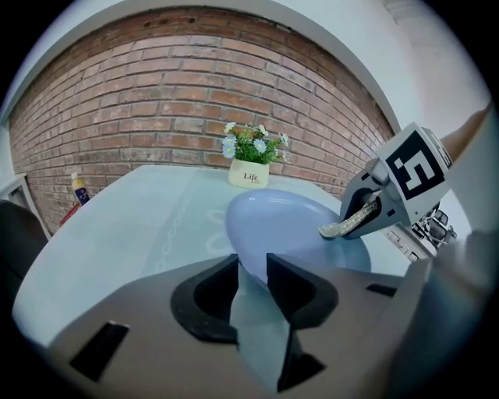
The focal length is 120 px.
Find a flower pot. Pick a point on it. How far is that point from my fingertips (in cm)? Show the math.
Where the fingertips would meet: pixel (258, 252), depth: about 11.0 cm
Flower pot: pixel (246, 174), depth: about 31.4 cm
Forward = object depth - fingertip depth = 31.4 - 11.0 = 20.4 cm
Right of the fingertips: about -1.8 cm
Down from the fingertips: about -11.8 cm
Total distance = sqrt(forward^2 + right^2 + down^2) = sqrt(20.4^2 + (-1.8)^2 + (-11.8)^2) = 23.6 cm
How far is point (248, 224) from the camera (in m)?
0.193
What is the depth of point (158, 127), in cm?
32.1
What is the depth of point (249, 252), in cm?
14.7
